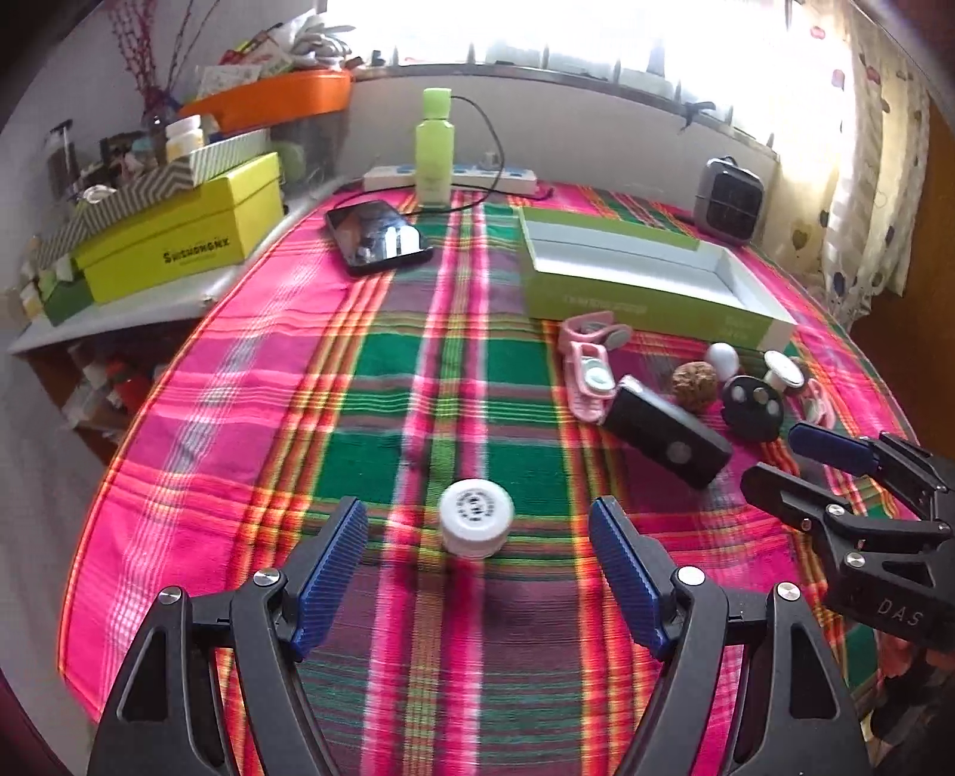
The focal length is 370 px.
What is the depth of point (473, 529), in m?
0.12
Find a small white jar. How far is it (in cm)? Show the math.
Pixel: (474, 527)
Endpoints: (437, 519), (513, 519)
Span in the image = 513 − 437 = 76 px
Real span ≈ 2.7 cm
Depth = focal length × real span / span in the image = 370 × 2.7 / 76 = 13.1 cm
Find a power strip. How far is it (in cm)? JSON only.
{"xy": [513, 182], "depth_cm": 45.5}
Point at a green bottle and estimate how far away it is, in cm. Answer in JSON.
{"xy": [434, 147], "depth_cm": 34.5}
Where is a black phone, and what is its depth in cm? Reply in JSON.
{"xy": [376, 236], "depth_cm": 30.6}
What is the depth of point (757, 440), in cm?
17.5
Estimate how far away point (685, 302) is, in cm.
21.8
